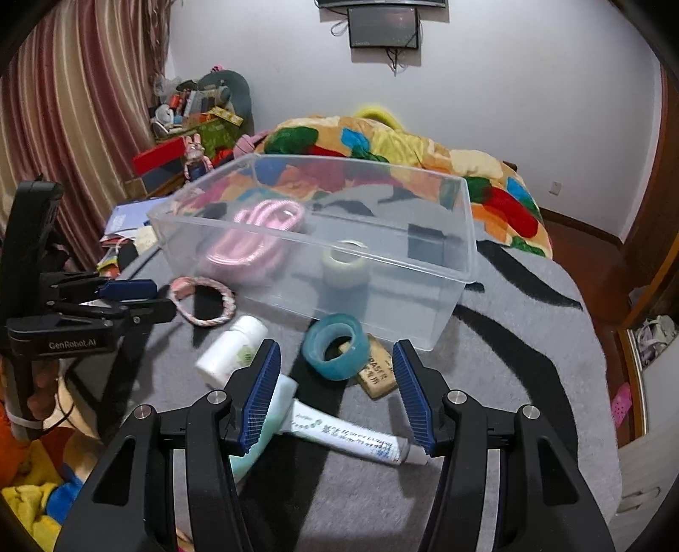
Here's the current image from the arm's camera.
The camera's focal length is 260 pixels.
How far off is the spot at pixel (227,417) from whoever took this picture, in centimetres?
Its depth is about 6.7 cm.
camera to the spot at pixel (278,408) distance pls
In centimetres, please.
12.9 cm, roughly.
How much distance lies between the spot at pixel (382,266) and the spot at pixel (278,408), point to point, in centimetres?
approx 9.6 cm
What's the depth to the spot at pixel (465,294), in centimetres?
Maybe 20.8 cm.
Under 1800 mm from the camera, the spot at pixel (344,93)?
Yes
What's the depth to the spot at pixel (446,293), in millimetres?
Roughly 132 mm.
